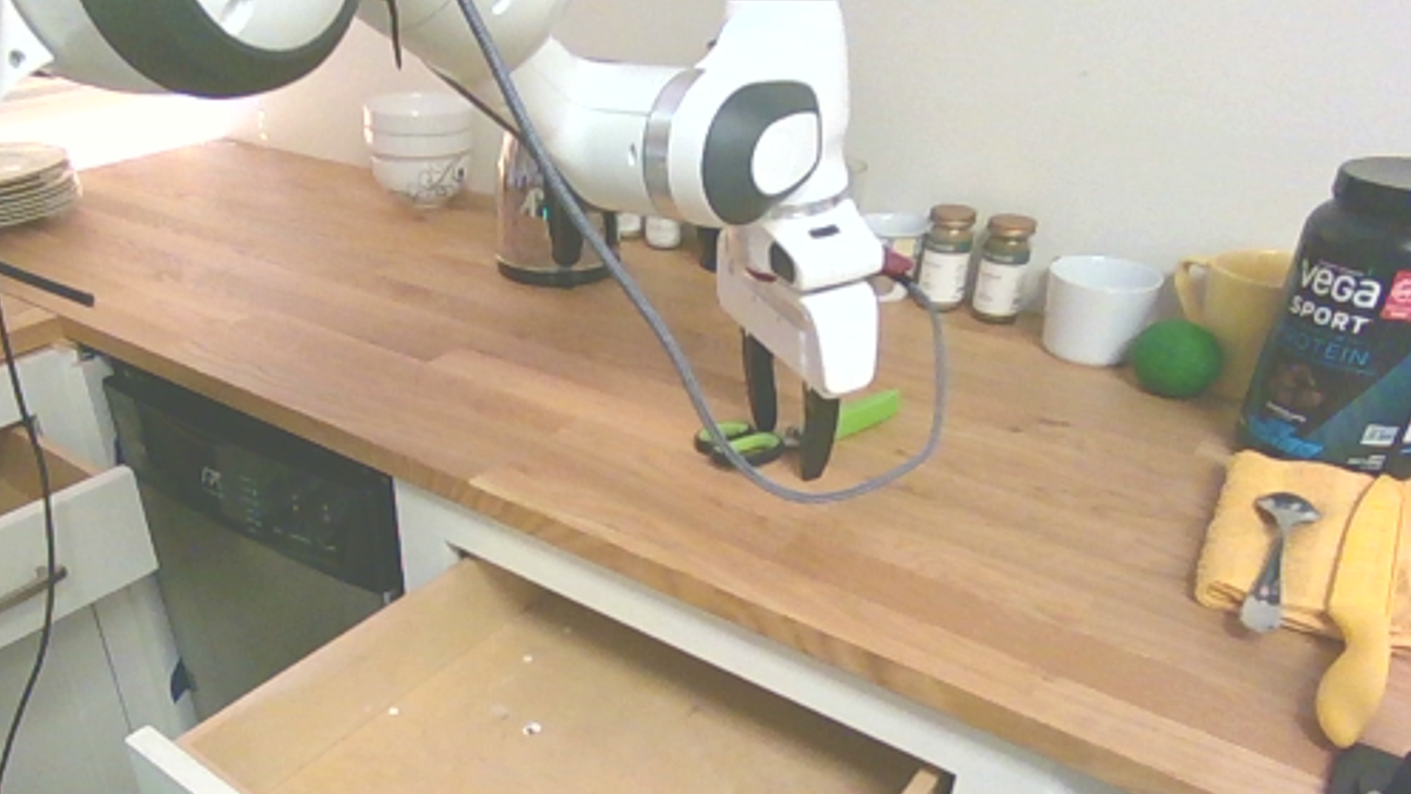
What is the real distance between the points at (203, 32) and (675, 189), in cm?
38.2
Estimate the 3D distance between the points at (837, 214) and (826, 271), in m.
0.058
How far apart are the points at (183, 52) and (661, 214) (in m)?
0.409
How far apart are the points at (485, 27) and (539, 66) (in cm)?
17.9
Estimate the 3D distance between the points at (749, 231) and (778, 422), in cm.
21.1
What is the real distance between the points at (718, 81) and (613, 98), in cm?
7.2
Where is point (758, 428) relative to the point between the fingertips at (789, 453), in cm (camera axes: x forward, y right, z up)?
2.8, -2.0, 2.4
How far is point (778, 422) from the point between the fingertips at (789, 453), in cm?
4.2
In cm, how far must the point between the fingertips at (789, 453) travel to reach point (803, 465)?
4.9
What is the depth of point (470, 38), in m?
0.499
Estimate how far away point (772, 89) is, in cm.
65.4
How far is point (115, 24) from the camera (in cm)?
34.7
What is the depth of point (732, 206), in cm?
66.6
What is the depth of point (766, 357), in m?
0.891
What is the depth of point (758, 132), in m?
0.645
